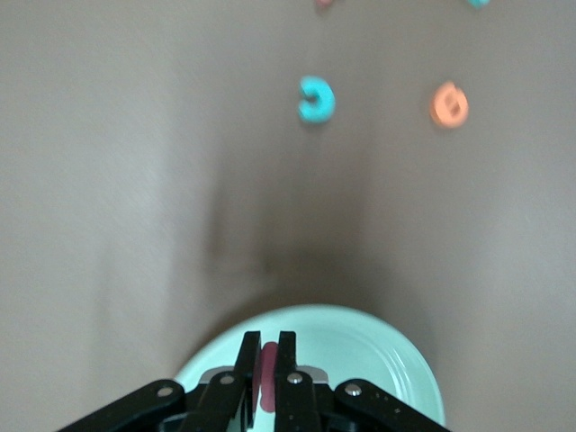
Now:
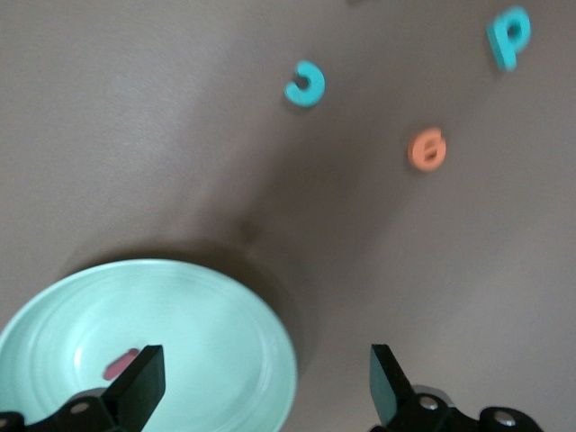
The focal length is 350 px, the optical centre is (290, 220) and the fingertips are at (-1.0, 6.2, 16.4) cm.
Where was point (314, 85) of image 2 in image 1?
[323, 96]
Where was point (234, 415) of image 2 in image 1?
out of view
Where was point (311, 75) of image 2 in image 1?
[317, 89]
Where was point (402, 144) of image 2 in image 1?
[424, 111]
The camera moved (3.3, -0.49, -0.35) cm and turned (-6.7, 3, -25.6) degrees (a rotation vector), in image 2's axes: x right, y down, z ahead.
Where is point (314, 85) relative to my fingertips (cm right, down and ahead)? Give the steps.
Match in image 1: (323, 96)
Lens distortion: small
With the camera's turn undone = (323, 96) rotated by (6.7, -3, 25.6) degrees = (368, 74)
Parallax in x = 368 - 314 = 54 px
Pixels from centre = 368 - 290 = 78 px
Depth = (focal length * move right - pixels from centre * move ahead) / parallax = (350 * 3.3 - 78 * (-0.35)) / 54 = (1155 - (-27.3)) / 54 = 1182.3 / 54 = 21.9 cm
Right of the camera = (x - centre x) * depth / focal length = (314 - 290) * 21.9 / 350 = 1.5 cm
Down from the camera = (y - centre y) * depth / focal length = (85 - 220) * 21.9 / 350 = -8.4 cm
From the fingertips = (right, down, depth) - fingertips = (1.5, -8.4, 21.9) - (-1.0, 6.2, 16.4) = (2.5, -14.6, 5.5) cm
If I closed now, would that point be between the fingertips? no
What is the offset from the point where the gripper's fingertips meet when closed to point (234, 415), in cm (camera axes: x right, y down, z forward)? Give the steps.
Match in image 1: out of view, so can't triangulate
Estimated depth ≈ 27.6 cm
Right of the camera ≈ -4.5 cm
Down from the camera ≈ 15.6 cm
From the fingertips = (right, down, depth) - fingertips = (-4.5, 15.6, 27.6) - (-1.0, 6.2, 16.4) = (-3.5, 9.4, 11.2) cm
If I closed now, would that point be between the fingertips? no
